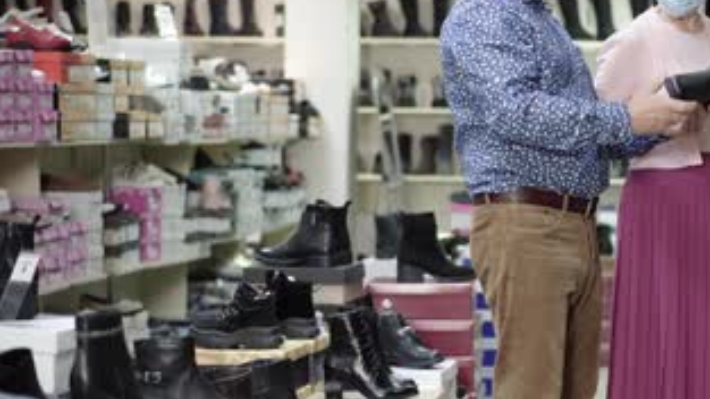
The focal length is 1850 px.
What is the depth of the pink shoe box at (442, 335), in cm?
608.6
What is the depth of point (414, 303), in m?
6.090
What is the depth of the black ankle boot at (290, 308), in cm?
485.2
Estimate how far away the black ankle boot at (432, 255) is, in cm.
632.8
